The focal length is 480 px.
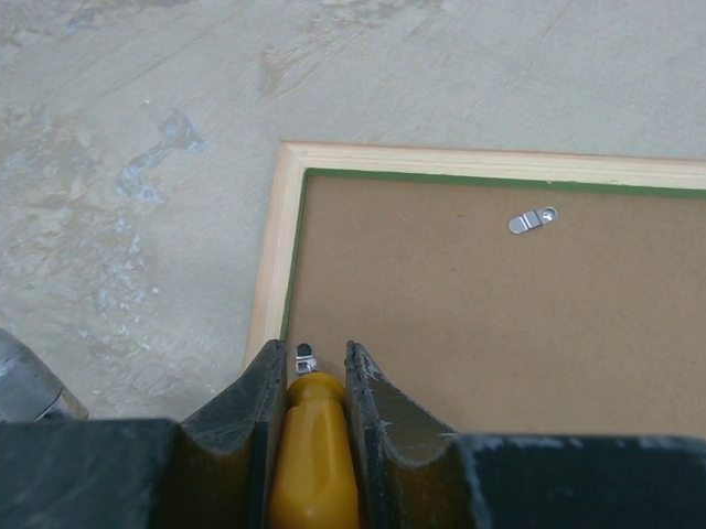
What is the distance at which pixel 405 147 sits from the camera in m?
0.253

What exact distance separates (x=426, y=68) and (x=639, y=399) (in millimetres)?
195

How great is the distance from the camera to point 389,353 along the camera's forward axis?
0.718 ft

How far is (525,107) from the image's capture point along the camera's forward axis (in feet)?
0.847

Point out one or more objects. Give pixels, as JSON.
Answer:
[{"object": "small metal clip", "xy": [305, 356]}]

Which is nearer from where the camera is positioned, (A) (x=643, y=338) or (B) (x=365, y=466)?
(B) (x=365, y=466)

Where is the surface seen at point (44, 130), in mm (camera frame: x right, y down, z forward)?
(-178, -78, 266)

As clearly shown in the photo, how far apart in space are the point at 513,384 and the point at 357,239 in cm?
9.7

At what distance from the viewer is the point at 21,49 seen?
286mm

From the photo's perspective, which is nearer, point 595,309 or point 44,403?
point 44,403

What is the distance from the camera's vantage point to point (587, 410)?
0.685ft

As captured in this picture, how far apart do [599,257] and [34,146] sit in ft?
1.005

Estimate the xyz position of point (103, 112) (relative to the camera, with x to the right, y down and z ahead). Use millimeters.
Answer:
(-144, -88, 268)

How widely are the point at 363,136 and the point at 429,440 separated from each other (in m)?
0.205

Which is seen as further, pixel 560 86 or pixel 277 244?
pixel 560 86

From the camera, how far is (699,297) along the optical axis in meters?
0.223

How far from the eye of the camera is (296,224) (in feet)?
0.790

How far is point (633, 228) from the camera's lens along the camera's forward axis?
0.770 ft
